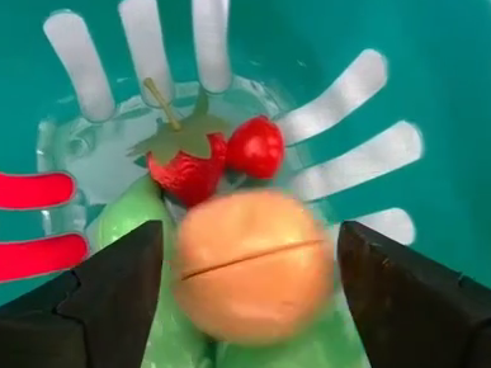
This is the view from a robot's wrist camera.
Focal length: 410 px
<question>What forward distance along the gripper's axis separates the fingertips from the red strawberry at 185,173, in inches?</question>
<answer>1.6 inches</answer>
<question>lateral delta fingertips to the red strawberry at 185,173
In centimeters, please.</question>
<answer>left by 2.1 centimeters</answer>
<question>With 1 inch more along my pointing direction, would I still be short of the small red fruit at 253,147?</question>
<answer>yep</answer>
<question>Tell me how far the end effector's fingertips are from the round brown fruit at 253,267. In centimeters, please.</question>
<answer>0.8 centimeters</answer>
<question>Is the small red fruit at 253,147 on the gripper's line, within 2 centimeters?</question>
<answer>yep</answer>
